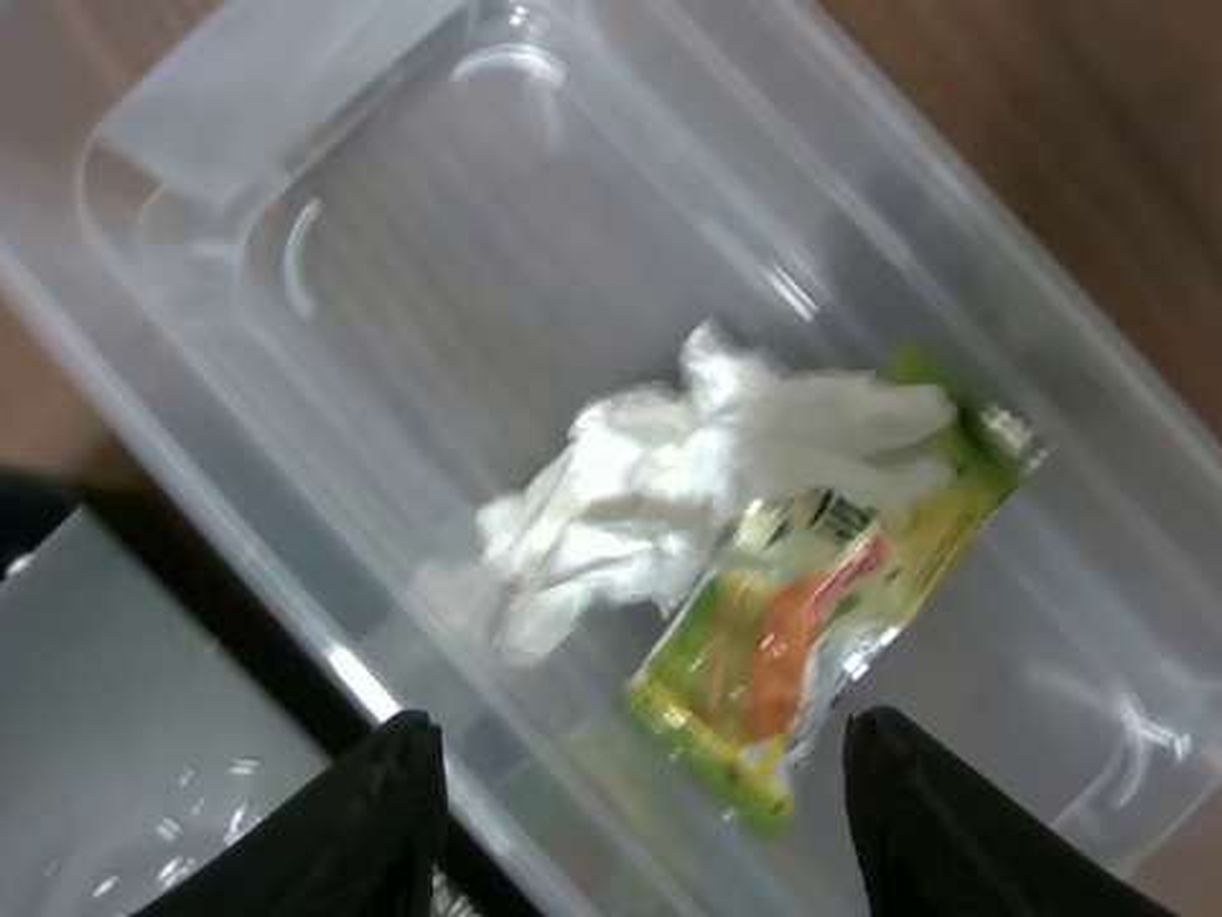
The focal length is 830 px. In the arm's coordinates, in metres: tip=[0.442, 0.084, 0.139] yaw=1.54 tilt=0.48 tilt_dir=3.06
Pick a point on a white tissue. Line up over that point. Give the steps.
White tissue: pixel (599, 538)
Going straight down, the gripper lands at: (619, 604)
Offset right in the picture ≈ -0.006 m
Offset up in the picture ≈ 0.017 m
Picture right, in the arm's axes = (cos(yaw), sin(yaw)) = (cos(1.54), sin(1.54)) = (0.031, 1.000)
Picture up, in the arm's axes = (-sin(yaw), cos(yaw)) = (-1.000, 0.031)
Move = offset right * picture right + offset up * picture up = -0.006 * (0.031, 1.000) + 0.017 * (-1.000, 0.031) = (-0.017, -0.005) m
New position = tip + move = (0.442, 0.084) + (-0.017, -0.005) = (0.425, 0.079) m
Distance to move = sqrt((-0.017)^2 + (-0.005)^2) = 0.018 m
Lined up already (within 0.02 m)? 0.018 < 0.02, so yes
